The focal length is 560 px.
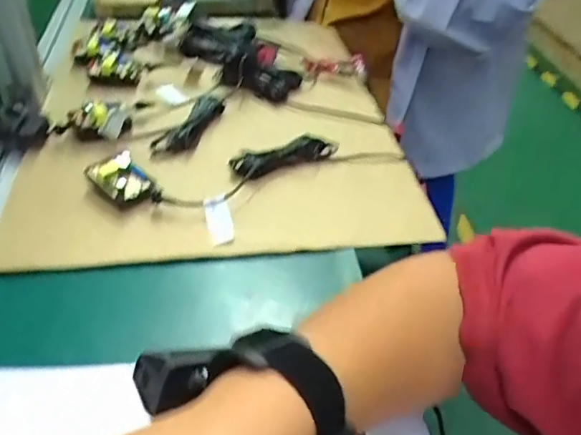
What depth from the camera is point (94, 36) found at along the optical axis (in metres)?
0.71

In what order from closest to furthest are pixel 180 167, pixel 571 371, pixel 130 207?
pixel 571 371 < pixel 130 207 < pixel 180 167

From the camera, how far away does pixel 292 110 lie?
632 mm

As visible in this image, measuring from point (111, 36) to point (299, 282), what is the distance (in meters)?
0.48

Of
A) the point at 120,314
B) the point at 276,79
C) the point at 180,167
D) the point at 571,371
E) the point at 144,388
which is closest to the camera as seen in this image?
the point at 571,371

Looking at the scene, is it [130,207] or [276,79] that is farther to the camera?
[276,79]

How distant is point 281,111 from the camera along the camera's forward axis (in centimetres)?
62.9

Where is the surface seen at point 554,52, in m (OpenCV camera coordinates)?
(0.883, -0.553, 1.867)

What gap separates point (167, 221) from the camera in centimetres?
48.0

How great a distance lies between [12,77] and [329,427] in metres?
0.54

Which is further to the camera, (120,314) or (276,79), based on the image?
(276,79)

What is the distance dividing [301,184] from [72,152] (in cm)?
22.8

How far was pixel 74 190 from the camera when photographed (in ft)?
1.68

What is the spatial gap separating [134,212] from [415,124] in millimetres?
757

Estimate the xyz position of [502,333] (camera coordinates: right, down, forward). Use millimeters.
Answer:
(105, 57, 275)

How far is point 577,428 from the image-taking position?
0.25m

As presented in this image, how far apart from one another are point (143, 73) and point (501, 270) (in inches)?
20.79

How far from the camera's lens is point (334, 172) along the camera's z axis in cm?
55.5

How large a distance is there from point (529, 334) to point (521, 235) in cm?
5.8

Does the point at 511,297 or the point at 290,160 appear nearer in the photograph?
the point at 511,297

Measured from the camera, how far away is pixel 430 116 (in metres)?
1.09

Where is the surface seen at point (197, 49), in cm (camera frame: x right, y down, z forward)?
(-12.0, -21.7, 72.0)

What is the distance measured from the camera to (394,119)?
954 mm
